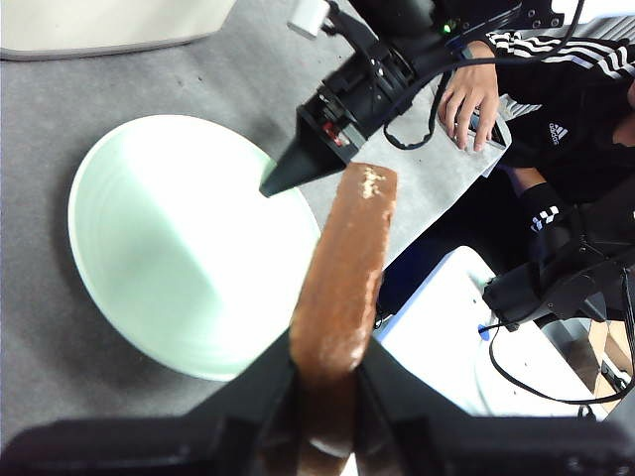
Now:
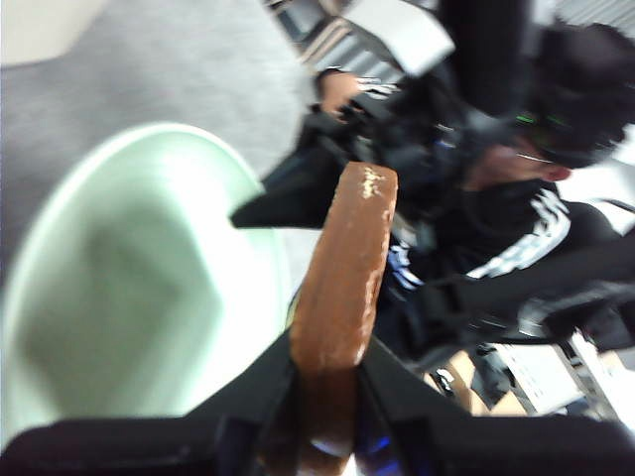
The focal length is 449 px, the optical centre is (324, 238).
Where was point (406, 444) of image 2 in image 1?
on the gripper
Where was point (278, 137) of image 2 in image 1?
hidden
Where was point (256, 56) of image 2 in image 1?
hidden
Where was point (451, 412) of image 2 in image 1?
on the gripper
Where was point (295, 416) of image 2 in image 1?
on the gripper
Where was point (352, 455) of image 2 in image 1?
moved
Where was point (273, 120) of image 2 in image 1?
hidden
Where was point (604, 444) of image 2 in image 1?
on the gripper
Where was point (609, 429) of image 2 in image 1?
on the gripper
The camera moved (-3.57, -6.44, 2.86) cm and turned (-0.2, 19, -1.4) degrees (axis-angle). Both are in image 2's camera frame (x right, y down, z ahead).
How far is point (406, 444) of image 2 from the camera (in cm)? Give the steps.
Same point in image 1: it moves with the camera, so can't triangulate
Depth ≈ 6.7 cm
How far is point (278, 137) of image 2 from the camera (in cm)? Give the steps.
Same point in image 1: hidden, so can't triangulate
Depth ≈ 64.2 cm
